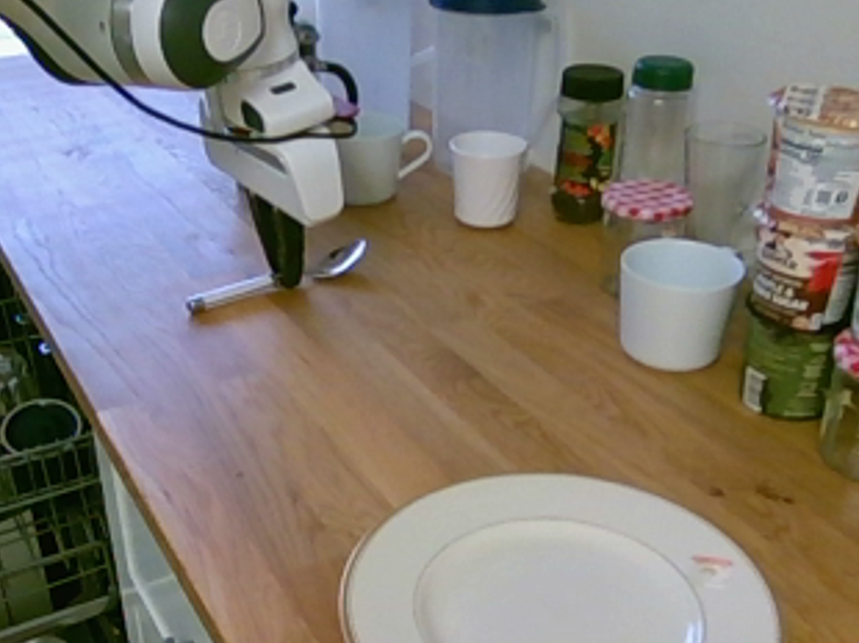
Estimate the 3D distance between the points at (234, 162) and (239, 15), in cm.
19.9
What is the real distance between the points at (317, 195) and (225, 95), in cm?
11.0
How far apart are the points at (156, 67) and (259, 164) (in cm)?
16.5
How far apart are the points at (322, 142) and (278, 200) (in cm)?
7.6
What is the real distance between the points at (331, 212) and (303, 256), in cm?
10.5
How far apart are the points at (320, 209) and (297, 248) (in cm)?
10.0
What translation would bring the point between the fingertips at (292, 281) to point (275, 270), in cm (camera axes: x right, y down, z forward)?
-1.6, -1.0, -0.2
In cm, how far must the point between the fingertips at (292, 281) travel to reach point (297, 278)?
2.3
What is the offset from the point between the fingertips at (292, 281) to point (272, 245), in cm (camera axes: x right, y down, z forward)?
-1.7, -3.2, -1.7
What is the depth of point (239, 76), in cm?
88.4
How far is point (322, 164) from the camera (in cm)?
89.3
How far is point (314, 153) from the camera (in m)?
0.89
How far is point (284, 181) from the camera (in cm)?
91.5
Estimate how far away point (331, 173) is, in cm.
90.0
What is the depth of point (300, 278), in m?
1.03
